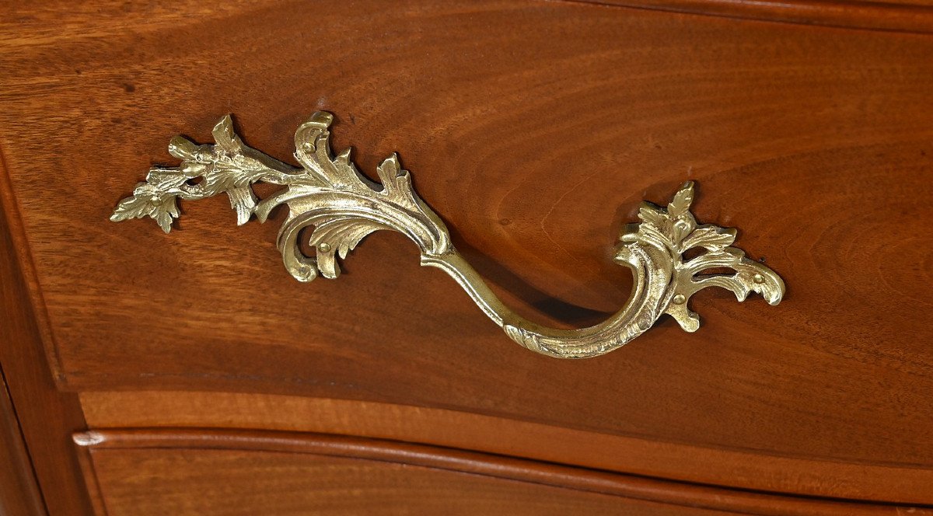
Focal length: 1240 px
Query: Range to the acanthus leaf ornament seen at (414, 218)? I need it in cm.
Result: roughly 32.1 centimetres
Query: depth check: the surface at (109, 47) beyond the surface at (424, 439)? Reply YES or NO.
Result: NO
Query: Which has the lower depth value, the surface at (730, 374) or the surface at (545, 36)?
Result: the surface at (545, 36)
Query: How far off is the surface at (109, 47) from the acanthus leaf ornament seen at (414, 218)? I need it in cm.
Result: roughly 8.7 centimetres
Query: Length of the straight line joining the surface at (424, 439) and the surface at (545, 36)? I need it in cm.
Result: roughly 13.8 centimetres
